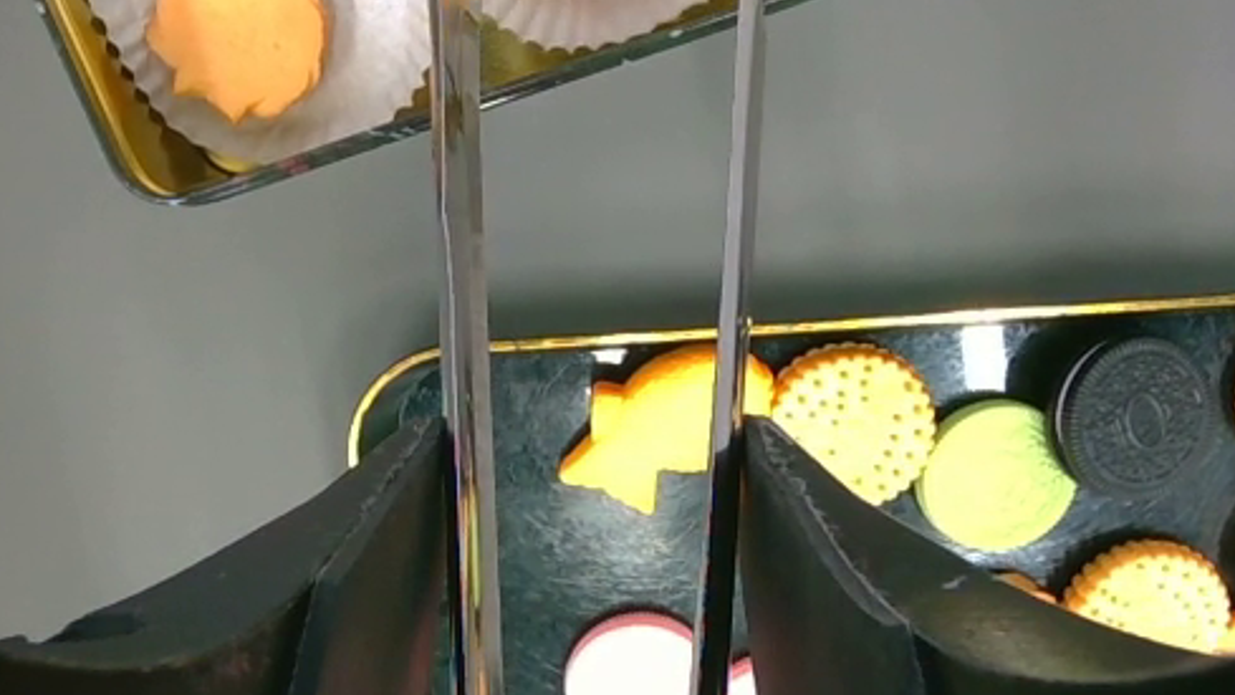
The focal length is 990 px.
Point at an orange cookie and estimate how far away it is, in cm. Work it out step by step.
Location: (1152, 590)
Edge pixels: (1088, 566), (1229, 613)
Span in the image = sqrt((1229 - 1088)^2 + (613 - 566)^2) = 149 px
True span: about 4.4 cm
Depth = focal length * true span / span in the image = 990 * 4.4 / 149 = 29.2 cm
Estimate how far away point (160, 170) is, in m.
0.218
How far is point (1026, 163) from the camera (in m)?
0.268
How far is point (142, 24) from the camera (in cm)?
22.9
